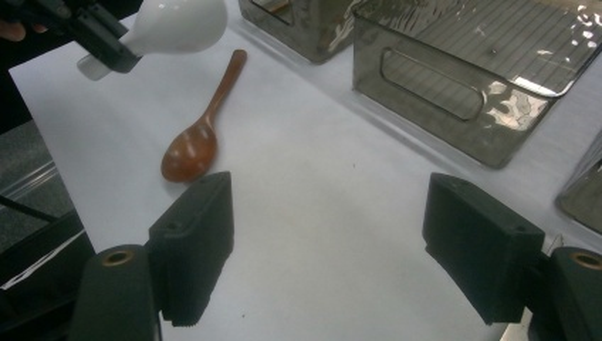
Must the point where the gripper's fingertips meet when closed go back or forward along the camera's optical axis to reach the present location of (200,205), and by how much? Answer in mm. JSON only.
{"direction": "back", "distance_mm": 32}

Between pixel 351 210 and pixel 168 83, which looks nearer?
pixel 351 210

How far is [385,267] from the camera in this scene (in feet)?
0.67

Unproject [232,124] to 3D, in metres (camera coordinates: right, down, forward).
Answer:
(-0.065, -0.044, 0.294)

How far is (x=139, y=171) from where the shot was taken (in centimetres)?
27.4

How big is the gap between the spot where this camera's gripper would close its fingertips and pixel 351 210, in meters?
0.12

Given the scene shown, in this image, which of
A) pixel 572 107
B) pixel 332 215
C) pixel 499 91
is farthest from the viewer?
pixel 572 107

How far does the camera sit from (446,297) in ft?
0.62

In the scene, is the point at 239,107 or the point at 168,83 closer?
the point at 239,107

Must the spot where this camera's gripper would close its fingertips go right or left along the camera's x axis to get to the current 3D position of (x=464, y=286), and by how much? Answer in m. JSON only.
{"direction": "right", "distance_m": 0.034}

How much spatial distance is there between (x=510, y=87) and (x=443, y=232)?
0.14 metres

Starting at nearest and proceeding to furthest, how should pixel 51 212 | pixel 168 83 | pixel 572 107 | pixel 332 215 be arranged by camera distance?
pixel 332 215, pixel 572 107, pixel 168 83, pixel 51 212

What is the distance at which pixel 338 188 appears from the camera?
0.24m

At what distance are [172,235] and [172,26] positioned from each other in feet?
0.61

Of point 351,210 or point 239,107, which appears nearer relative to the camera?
point 351,210

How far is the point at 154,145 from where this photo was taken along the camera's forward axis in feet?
0.95

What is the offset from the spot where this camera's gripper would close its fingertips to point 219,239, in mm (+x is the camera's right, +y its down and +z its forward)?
(-32, 13, -24)

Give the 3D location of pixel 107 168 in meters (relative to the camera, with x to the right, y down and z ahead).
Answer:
(-0.176, -0.002, 0.280)

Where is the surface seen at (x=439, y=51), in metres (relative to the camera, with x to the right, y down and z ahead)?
(0.092, -0.079, 0.203)

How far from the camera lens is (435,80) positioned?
221mm

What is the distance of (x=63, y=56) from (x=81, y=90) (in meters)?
0.09

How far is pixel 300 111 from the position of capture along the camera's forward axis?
0.29m

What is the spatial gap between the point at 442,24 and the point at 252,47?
21.5cm

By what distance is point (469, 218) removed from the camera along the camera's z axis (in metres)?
0.08

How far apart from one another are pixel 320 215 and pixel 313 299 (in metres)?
0.06

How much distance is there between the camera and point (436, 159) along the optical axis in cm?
24.7

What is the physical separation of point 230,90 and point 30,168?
127.0cm
